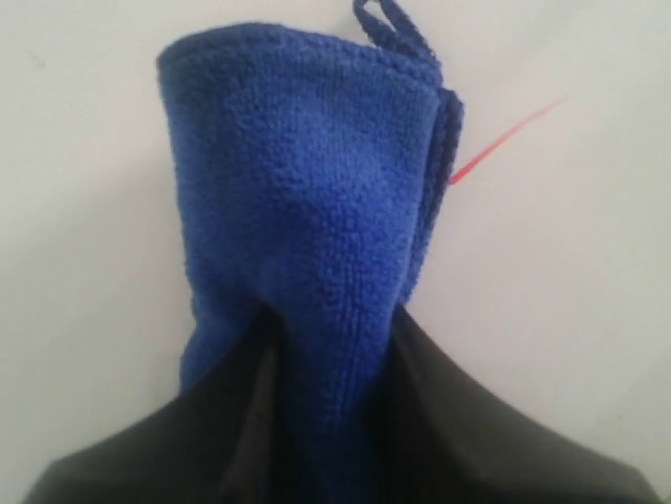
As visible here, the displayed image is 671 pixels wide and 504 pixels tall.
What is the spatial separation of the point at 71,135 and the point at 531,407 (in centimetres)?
15.2

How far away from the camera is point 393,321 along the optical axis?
0.11 m

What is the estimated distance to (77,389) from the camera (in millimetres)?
146

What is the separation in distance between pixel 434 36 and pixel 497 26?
18mm

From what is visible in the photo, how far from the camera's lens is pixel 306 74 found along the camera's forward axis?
94 millimetres

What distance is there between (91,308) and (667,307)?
161 mm

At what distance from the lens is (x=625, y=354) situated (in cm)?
14.5

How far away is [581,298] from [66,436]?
14.9 cm

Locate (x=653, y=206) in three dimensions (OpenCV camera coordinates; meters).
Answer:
(0.090, -0.006, 0.147)

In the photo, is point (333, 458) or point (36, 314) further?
point (36, 314)

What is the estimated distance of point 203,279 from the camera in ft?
0.38

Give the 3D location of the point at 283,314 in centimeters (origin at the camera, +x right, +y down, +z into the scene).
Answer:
(-1.0, 1.7, 10.3)

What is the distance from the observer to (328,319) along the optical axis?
0.323ft

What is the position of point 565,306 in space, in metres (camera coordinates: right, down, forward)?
(0.065, 0.022, 0.146)

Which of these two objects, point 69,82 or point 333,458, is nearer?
point 333,458

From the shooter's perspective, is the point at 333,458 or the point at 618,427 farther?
the point at 618,427

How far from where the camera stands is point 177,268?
0.485 ft

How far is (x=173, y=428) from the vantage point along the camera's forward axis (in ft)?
0.22

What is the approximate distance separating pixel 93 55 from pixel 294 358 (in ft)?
0.36

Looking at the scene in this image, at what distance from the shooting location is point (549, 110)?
149 millimetres
